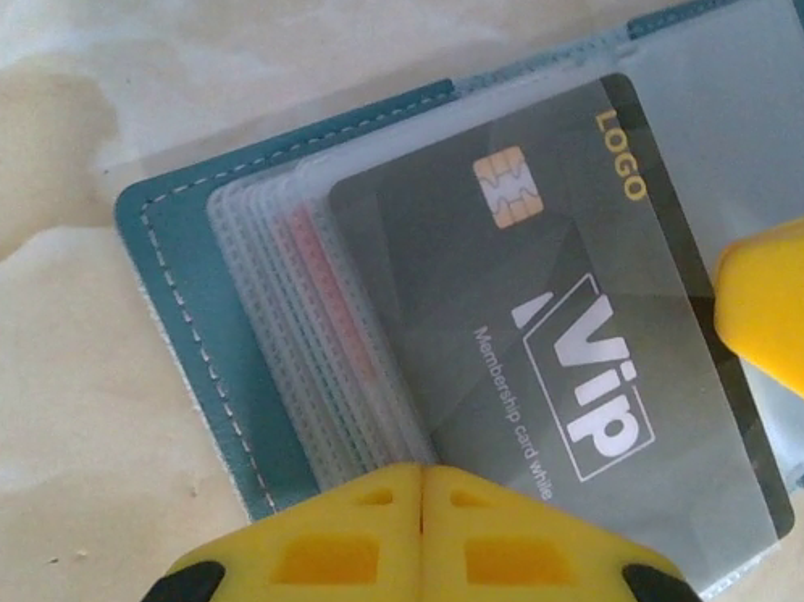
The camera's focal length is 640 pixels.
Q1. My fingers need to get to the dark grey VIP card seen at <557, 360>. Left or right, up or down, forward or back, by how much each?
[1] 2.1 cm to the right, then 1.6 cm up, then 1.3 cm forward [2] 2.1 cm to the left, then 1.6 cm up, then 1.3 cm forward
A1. [1] 2.1 cm to the right, then 1.6 cm up, then 1.3 cm forward

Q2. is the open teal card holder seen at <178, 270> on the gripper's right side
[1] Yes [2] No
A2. [2] No

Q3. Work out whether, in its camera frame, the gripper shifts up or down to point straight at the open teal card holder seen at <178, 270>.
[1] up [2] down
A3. [1] up

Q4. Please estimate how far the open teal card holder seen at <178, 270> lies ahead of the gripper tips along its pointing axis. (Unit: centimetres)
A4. 1.5 cm

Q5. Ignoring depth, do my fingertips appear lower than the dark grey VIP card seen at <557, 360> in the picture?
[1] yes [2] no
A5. [1] yes

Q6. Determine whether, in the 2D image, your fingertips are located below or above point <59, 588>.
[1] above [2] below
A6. [1] above

